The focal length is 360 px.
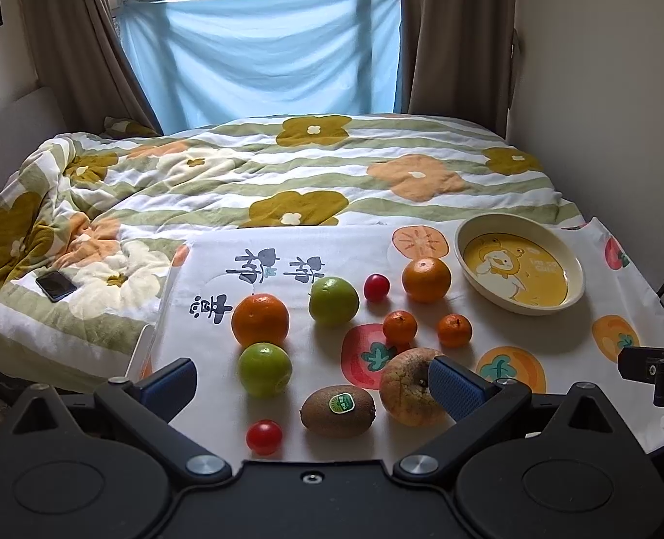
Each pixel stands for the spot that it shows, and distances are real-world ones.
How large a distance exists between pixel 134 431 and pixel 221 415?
0.28 metres

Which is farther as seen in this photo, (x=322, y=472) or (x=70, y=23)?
(x=70, y=23)

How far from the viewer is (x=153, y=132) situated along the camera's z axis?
4.959 feet

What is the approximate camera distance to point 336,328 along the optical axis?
403mm

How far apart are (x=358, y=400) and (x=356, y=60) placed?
1631mm

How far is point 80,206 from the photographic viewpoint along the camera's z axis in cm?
92.2

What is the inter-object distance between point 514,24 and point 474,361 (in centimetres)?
155.5

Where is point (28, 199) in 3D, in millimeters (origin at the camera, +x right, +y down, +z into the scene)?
(-853, -209, 745)

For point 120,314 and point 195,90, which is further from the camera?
point 195,90

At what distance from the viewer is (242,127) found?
4.302 ft

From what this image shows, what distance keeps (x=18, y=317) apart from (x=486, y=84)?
6.309ft

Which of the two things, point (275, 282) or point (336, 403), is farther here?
point (275, 282)

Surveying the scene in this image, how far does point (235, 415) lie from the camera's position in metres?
0.32

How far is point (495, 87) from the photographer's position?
1397 millimetres

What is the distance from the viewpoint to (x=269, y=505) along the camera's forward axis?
51 mm

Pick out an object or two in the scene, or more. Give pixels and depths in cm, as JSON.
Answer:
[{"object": "brownish apple", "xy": [409, 394], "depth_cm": 28.2}, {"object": "kiwi", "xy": [338, 411], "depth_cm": 29.1}, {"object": "white fruit-print cloth", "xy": [562, 345], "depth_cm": 37.0}, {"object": "phone", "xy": [56, 286], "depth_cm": 71.7}, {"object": "flowered quilt", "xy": [270, 175], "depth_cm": 106.6}]

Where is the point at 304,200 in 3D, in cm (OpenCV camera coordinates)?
(-7.2, -17.9, 93.3)

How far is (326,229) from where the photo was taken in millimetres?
541
